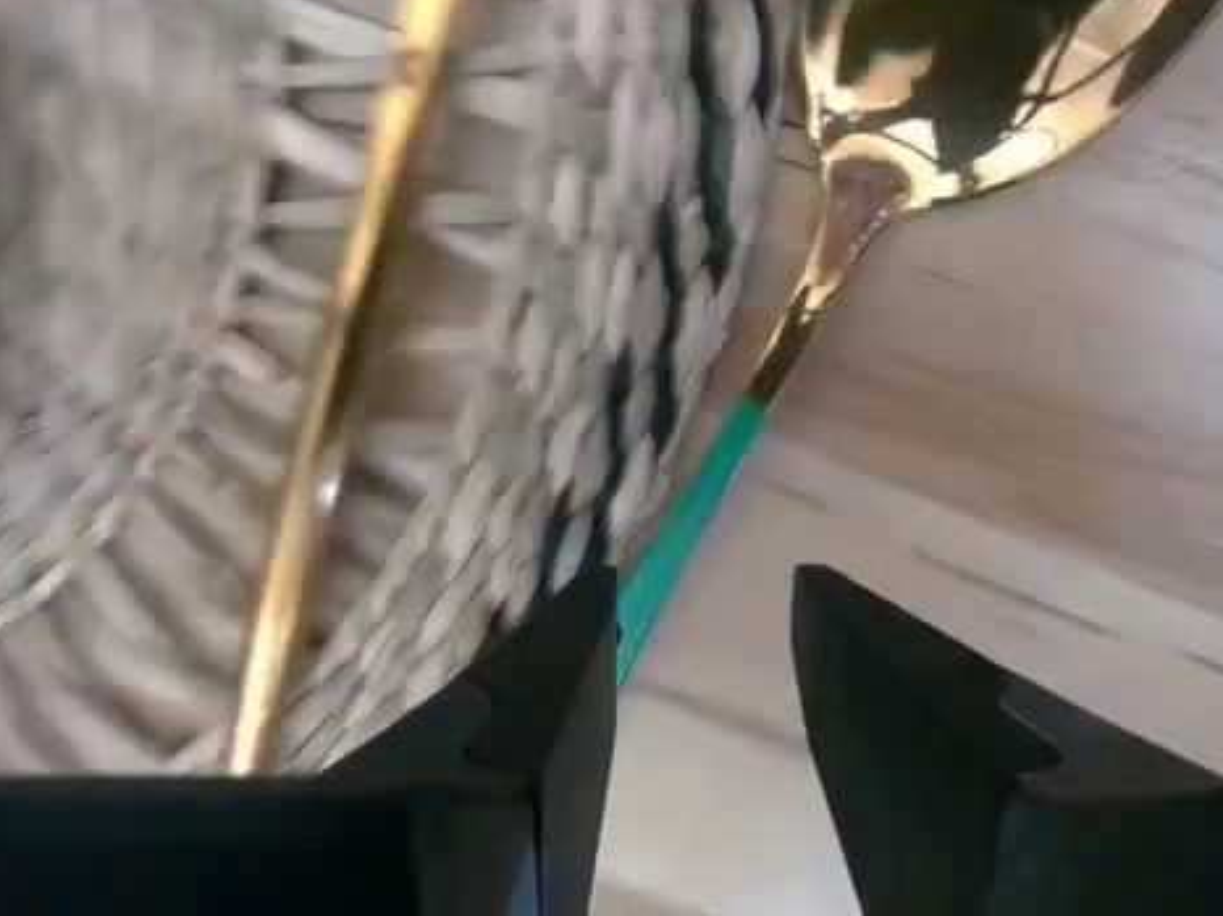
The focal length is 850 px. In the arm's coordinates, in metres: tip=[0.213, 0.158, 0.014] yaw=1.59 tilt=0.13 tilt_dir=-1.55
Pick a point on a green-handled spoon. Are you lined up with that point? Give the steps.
Green-handled spoon: pixel (830, 284)
Where the gripper would land: (710, 545)
Gap right in the image: about 0.014 m
Gap up in the image: about 0.038 m
Image right, in the arm's axes = (cos(yaw), sin(yaw)) = (cos(1.59), sin(1.59)) = (-0.019, 1.000)
Image up, in the arm's axes = (-sin(yaw), cos(yaw)) = (-1.000, -0.019)
Move = gap right * image right + gap up * image up = 0.014 * (-0.019, 1.000) + 0.038 * (-1.000, -0.019) = (-0.038, 0.013) m
New position = tip + move = (0.213, 0.158) + (-0.038, 0.013) = (0.175, 0.171) m
Distance to move = sqrt((-0.038)^2 + 0.013^2) = 0.040 m
Lined up (within 0.02 m)? 0.040 >= 0.02, so no
